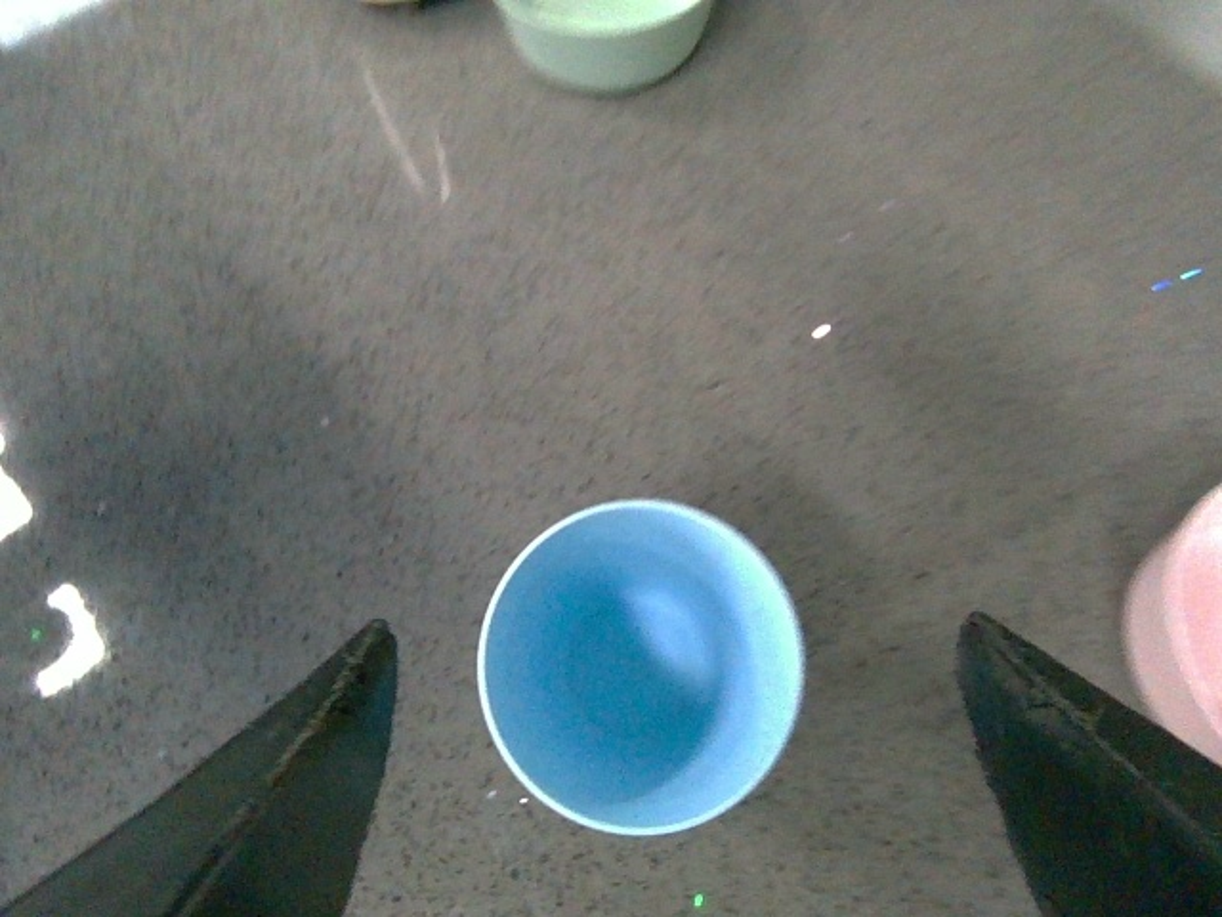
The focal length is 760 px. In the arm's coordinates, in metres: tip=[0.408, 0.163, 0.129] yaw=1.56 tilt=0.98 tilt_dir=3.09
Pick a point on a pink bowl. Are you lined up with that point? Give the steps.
Pink bowl: pixel (1173, 606)
Where the gripper would land if it went straight down: (597, 763)
Offset right in the image ~ 0.183 m
Offset up in the image ~ 0.045 m
Image right, in the arm's axes = (cos(yaw), sin(yaw)) = (cos(1.56), sin(1.56)) = (0.011, 1.000)
Image up, in the arm's axes = (-sin(yaw), cos(yaw)) = (-1.000, 0.011)
Move = offset right * image right + offset up * image up = 0.183 * (0.011, 1.000) + 0.045 * (-1.000, 0.011) = (-0.043, 0.183) m
Goal = tip + move = (0.408, 0.163) + (-0.043, 0.183) = (0.365, 0.346) m
Length of the move = sqrt((-0.043)**2 + 0.183**2) = 0.188 m
Lined up (within 0.02 m)? 0.188 >= 0.02, so no
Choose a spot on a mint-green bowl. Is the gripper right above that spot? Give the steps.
Mint-green bowl: pixel (592, 46)
Where the gripper would land if it went straight down: (597, 763)
Offset right in the image ~ -0.011 m
Offset up in the image ~ 0.308 m
Image right, in the arm's axes = (cos(yaw), sin(yaw)) = (cos(1.56), sin(1.56)) = (0.011, 1.000)
Image up, in the arm's axes = (-sin(yaw), cos(yaw)) = (-1.000, 0.011)
Move = offset right * image right + offset up * image up = -0.011 * (0.011, 1.000) + 0.308 * (-1.000, 0.011) = (-0.308, -0.008) m
Goal = tip + move = (0.408, 0.163) + (-0.308, -0.008) = (0.100, 0.155) m
Length of the move = sqrt((-0.308)**2 + (-0.008)**2) = 0.308 m
Lined up (within 0.02 m)? 0.308 >= 0.02, so no
